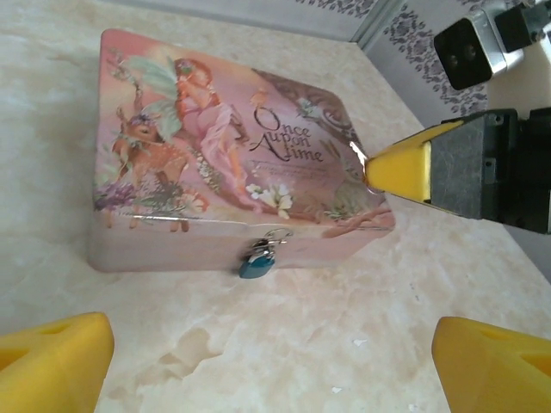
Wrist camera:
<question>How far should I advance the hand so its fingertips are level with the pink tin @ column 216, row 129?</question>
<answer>193 mm along the approach axis.</answer>
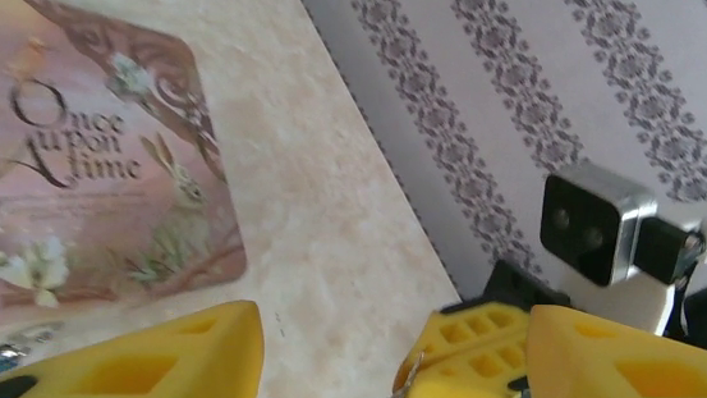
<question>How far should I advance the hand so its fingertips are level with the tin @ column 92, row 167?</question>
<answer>163 mm along the approach axis.</answer>
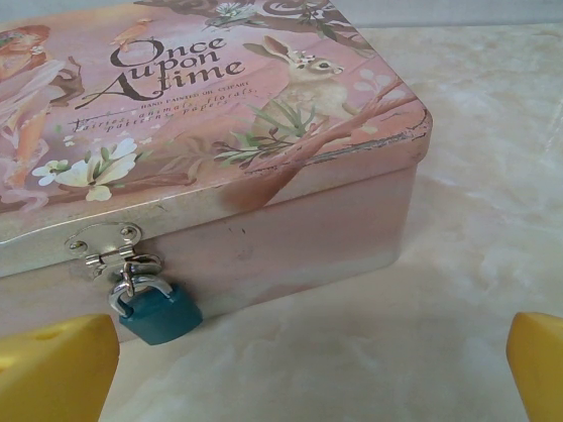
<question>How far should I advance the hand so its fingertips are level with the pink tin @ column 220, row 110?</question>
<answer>87 mm along the approach axis.</answer>
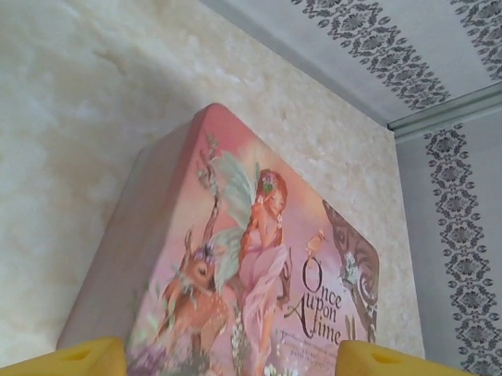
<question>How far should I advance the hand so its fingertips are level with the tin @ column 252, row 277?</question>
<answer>123 mm along the approach axis.</answer>
